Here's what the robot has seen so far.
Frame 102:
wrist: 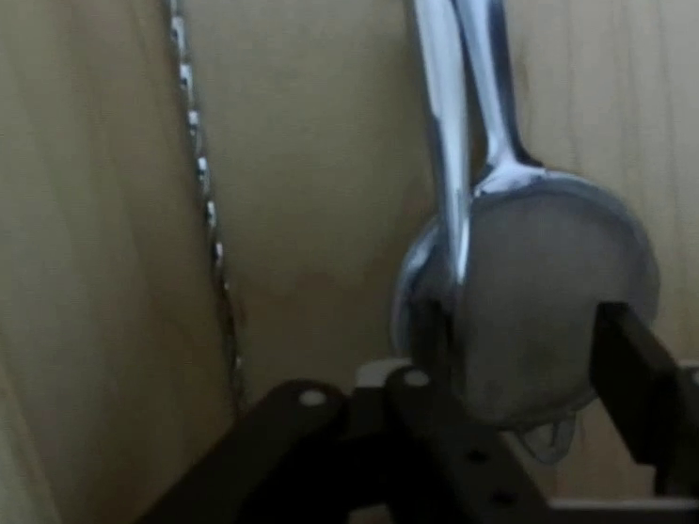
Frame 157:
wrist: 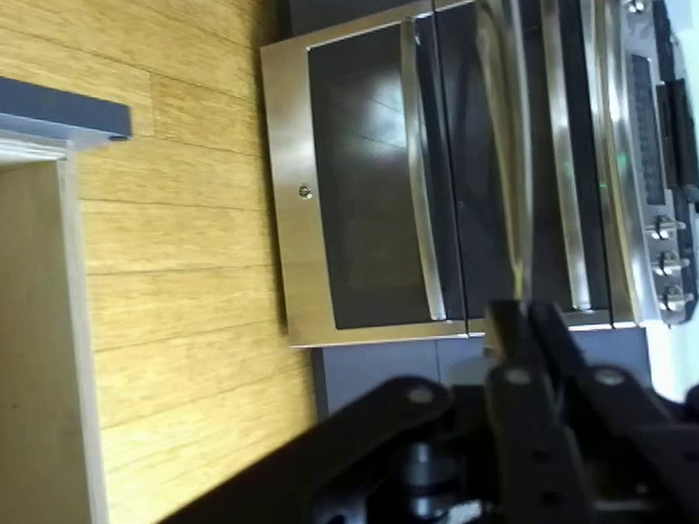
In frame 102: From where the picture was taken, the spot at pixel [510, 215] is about 17.1 cm away.
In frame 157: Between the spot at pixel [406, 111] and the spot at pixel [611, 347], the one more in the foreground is the spot at pixel [611, 347].
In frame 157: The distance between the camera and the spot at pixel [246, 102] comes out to 166.7 cm.
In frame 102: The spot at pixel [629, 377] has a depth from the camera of 14.2 cm.
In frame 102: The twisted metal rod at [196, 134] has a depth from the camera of 16.3 cm.
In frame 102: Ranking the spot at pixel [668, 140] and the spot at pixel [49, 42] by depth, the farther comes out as the spot at pixel [668, 140].
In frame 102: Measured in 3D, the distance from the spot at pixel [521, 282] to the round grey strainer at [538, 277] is 0.5 cm.
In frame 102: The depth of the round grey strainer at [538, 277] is 17.7 cm.
